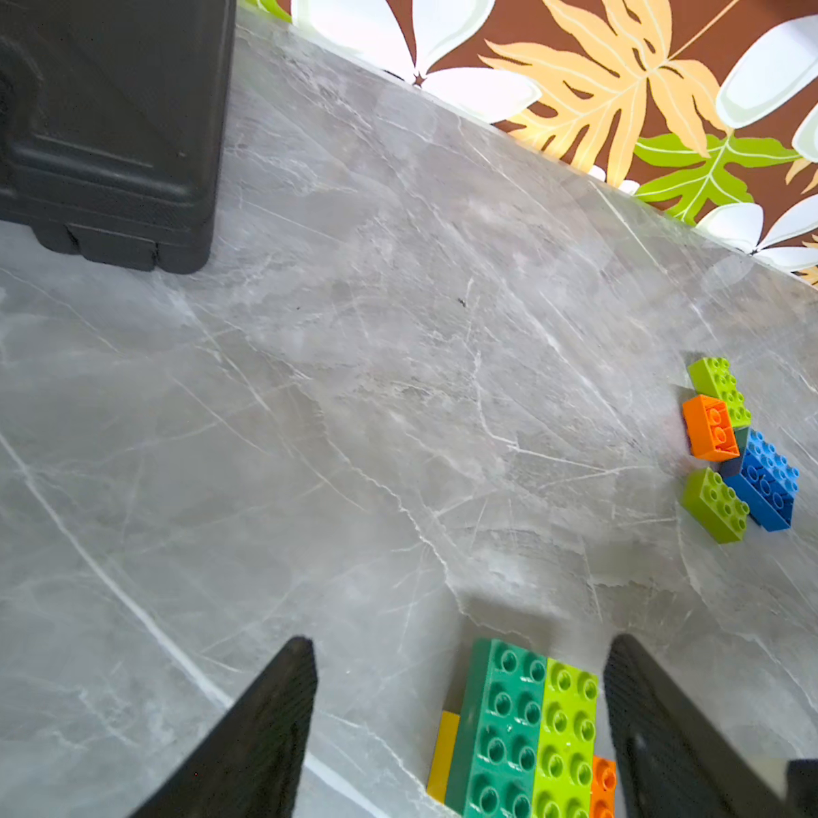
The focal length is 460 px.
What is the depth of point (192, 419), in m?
0.226
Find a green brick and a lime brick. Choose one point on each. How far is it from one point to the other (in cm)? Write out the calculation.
Green brick: at (493, 765), depth ≈ 19.5 cm
Lime brick: at (566, 771), depth ≈ 20.9 cm
Difference across the image ≈ 3.7 cm
Depth difference = 20.9 − 19.5 = 1.4 cm
Distance = √(difference across the image² + depth difference²) = √(3.7² + 1.4²) = 4.0 cm
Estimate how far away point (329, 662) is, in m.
0.215
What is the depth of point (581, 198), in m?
0.463
